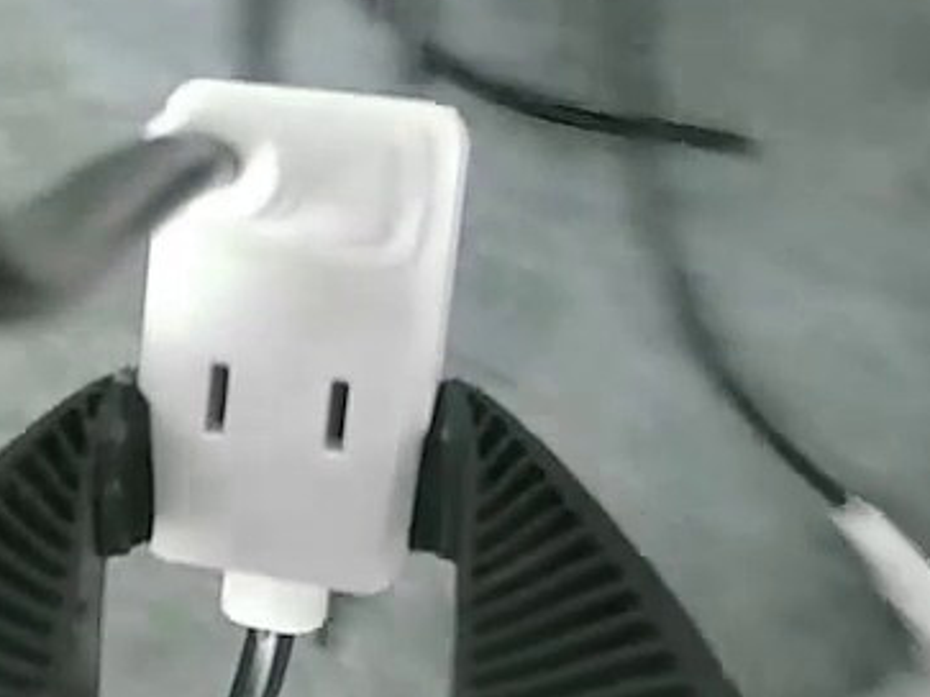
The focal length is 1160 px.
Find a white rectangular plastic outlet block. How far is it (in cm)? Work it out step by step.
Position in the image: (298, 285)
Opposite edges: (263, 576), (314, 90)
Span in the image = √((314 - 263)² + (576 - 90)²) = 489 px
Real span ≈ 5.2 cm
Depth = focal length × real span / span in the image = 1160 × 5.2 / 489 = 12.3 cm
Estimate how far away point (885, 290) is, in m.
0.237
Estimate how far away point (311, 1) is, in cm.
23.3
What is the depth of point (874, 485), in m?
0.242
